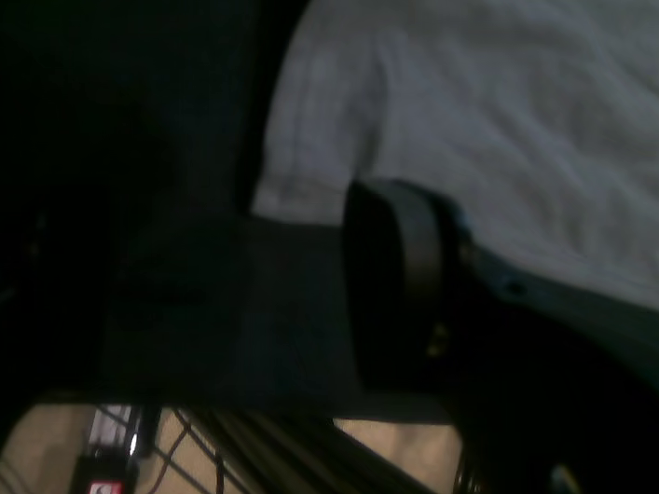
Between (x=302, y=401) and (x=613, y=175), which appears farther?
(x=613, y=175)

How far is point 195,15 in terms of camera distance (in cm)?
12.7

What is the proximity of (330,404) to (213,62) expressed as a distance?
0.109 meters

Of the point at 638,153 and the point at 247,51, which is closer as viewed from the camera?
the point at 247,51

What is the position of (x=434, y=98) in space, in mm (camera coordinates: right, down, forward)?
(33, -49, 174)

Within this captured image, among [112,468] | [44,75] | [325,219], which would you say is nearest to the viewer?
[44,75]

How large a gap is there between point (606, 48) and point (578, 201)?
0.062 m

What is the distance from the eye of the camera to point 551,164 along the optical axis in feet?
0.687

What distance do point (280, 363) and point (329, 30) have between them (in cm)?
9.9

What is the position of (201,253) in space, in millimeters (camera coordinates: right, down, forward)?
(-35, 2, 136)

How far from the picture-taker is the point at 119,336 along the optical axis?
127 millimetres

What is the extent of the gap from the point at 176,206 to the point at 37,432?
0.780m

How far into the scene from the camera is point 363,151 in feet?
0.524

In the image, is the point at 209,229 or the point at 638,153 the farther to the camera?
the point at 638,153

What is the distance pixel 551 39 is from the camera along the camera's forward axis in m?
0.202

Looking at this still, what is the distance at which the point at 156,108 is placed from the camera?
124mm

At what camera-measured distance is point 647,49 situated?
9.24 inches

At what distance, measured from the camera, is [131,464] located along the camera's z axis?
0.781 m

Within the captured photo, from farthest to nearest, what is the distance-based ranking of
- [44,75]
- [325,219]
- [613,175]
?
1. [613,175]
2. [325,219]
3. [44,75]

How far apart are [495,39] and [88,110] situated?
0.140 meters

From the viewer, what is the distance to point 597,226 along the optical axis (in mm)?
228

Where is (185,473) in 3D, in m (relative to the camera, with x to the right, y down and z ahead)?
(-0.248, 0.391, 0.848)

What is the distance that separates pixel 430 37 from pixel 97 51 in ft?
0.344
